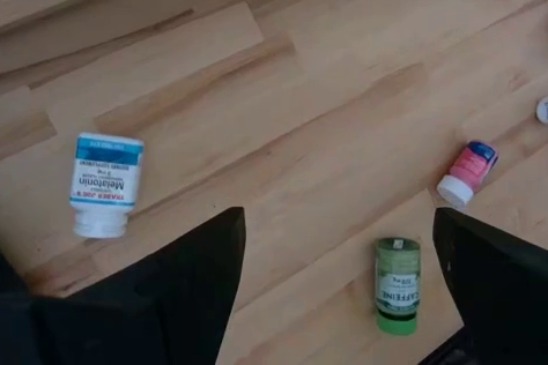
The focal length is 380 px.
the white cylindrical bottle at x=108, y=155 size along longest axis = 3.2 in.
